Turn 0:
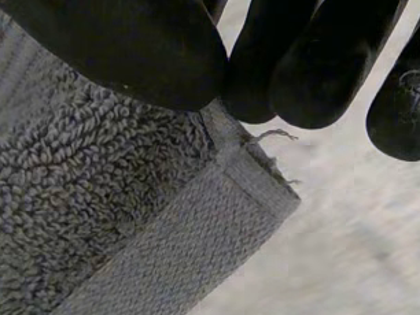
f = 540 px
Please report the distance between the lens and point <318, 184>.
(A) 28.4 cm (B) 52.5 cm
(B) 52.5 cm
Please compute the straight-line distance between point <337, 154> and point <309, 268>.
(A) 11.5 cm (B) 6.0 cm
(A) 11.5 cm
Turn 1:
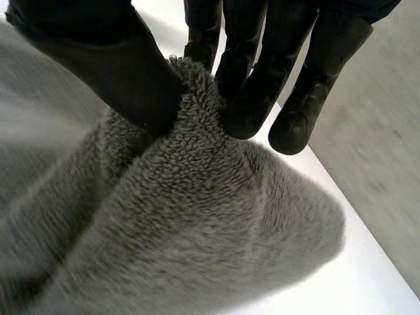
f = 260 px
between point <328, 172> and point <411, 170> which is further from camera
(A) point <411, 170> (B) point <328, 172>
(B) point <328, 172>
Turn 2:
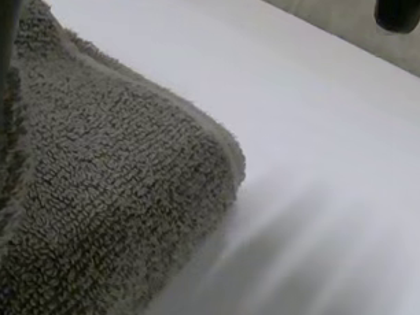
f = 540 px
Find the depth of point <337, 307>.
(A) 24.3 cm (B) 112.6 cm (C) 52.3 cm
(A) 24.3 cm
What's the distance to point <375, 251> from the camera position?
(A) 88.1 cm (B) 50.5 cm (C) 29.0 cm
(C) 29.0 cm
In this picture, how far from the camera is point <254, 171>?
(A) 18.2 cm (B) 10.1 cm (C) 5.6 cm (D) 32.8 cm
(D) 32.8 cm
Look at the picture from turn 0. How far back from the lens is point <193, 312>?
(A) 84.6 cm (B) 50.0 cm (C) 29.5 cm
(B) 50.0 cm
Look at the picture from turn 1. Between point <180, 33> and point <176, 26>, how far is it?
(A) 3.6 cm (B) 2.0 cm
(B) 2.0 cm
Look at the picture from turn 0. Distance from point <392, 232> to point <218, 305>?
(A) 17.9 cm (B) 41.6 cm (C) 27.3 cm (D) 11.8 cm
(A) 17.9 cm
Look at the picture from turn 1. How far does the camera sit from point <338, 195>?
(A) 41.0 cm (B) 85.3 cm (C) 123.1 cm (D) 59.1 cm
(D) 59.1 cm
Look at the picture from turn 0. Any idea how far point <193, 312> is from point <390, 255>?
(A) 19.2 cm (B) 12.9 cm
(A) 19.2 cm
